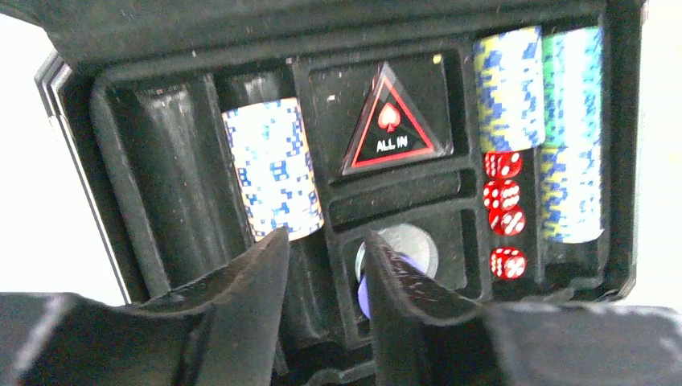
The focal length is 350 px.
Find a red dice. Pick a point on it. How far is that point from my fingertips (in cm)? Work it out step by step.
Where the fingertips would meet: pixel (325, 236), depth ≈ 14.9 cm
Red dice: pixel (507, 257), depth ≈ 24.8 cm
Ahead = object depth - fingertip depth = 24.8 - 14.9 = 9.9 cm
Right of the fingertips ≈ 12.7 cm
Down from the fingertips ≈ 2.7 cm
Straight-line distance = √(ahead² + right² + down²) = √(9.9² + 12.7² + 2.7²) = 16.3 cm
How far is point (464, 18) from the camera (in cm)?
18.5
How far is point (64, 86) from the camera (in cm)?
13.7
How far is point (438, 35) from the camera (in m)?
0.19
